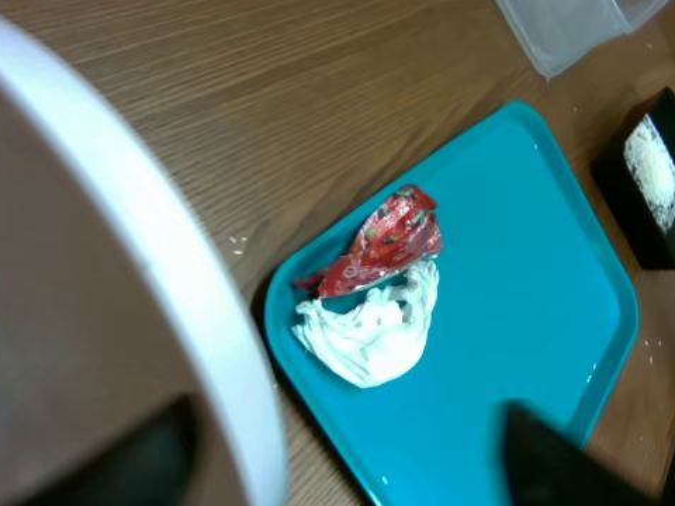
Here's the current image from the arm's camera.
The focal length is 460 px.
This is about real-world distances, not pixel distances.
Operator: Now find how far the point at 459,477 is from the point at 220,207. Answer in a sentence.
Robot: The real-world distance between the point at 220,207 and the point at 459,477 is approximately 26.8 cm.
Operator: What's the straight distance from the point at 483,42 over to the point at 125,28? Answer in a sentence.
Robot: A straight line from the point at 483,42 to the point at 125,28 would be 37.5 cm long.
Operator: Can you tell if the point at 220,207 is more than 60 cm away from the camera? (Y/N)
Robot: N
